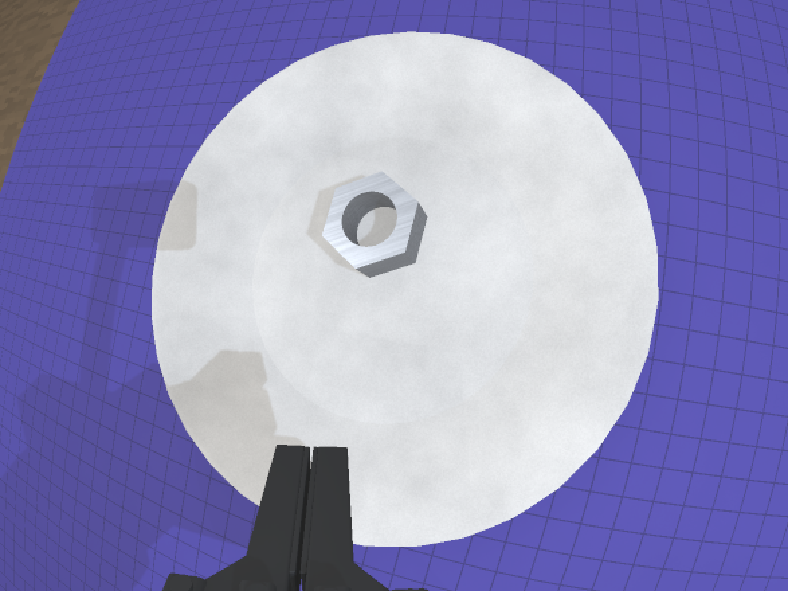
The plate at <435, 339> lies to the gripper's right.
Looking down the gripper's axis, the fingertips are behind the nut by 4.8 inches.
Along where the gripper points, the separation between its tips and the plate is 3.5 inches.
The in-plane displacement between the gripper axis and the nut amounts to 0.4 inches to the right and 1.3 inches up.
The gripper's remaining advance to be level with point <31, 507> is 3.7 inches.
